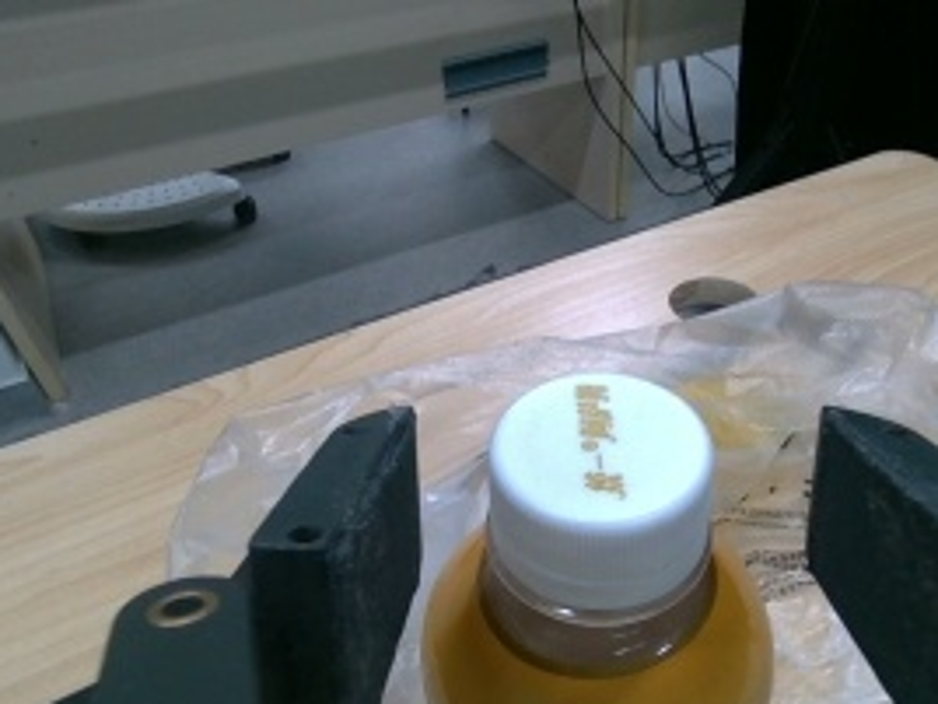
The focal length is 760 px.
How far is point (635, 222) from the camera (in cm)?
168.7
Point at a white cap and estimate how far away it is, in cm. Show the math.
Location: (600, 446)
Endpoints: (602, 376), (602, 607)
Size in the image = 607 - 376 = 231 px
True size ≈ 3.2 cm
Distance = focal length * true size / size in the image = 760 * 3.2 / 231 = 10.5 cm
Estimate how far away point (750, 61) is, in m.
1.357
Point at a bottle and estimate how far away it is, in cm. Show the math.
Location: (593, 628)
Endpoints: (428, 605), (761, 605)
Size in the image = 761 - 428 = 333 px
True size ≈ 4.4 cm
Distance = focal length * true size / size in the image = 760 * 4.4 / 333 = 10.0 cm
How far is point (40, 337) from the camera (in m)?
1.288
